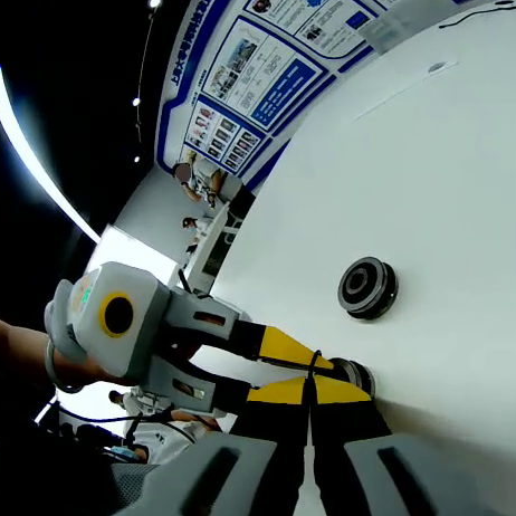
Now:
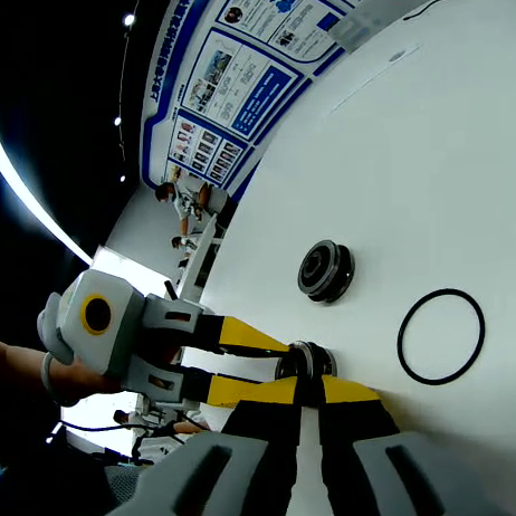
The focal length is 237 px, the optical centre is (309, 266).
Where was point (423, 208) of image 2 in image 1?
[472, 239]
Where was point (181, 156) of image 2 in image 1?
[197, 142]
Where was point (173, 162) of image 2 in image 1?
[189, 147]
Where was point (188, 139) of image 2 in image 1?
[206, 124]
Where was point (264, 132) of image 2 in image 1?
[283, 124]
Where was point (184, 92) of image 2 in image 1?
[206, 77]
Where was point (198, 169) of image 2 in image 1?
[213, 155]
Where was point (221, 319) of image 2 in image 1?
[262, 329]
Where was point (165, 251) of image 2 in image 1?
[175, 235]
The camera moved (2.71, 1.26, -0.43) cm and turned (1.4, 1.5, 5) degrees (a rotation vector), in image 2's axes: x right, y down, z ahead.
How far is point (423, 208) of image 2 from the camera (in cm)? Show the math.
Same point in image 1: (472, 239)
Lens distortion: too large to triangulate
Estimated depth ≈ 12.9 cm
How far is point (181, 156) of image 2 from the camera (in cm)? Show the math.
Same point in image 1: (197, 142)
Lens distortion: too large to triangulate
Estimated depth ≈ 296.4 cm
